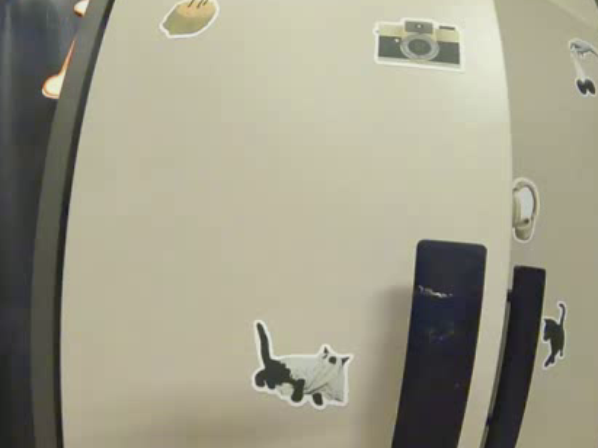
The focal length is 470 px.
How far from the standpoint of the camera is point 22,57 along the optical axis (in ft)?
2.54

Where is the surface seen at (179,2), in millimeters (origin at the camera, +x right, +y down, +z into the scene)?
(-69, -161, 254)

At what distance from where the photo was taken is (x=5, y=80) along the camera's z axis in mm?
758

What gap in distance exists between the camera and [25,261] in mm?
775

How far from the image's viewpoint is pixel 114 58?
0.812ft

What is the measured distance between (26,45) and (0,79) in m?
0.10

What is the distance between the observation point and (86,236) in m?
0.23

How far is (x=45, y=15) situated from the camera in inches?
30.90

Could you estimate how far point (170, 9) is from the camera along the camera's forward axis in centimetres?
25.3

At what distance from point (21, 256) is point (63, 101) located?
2.199 ft

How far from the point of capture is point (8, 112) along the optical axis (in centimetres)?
76.2

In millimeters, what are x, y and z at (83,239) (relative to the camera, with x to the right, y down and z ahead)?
(-113, 6, 227)

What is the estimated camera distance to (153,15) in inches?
9.94

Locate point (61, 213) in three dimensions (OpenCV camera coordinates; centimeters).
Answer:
(-12.8, -1.1, 23.0)
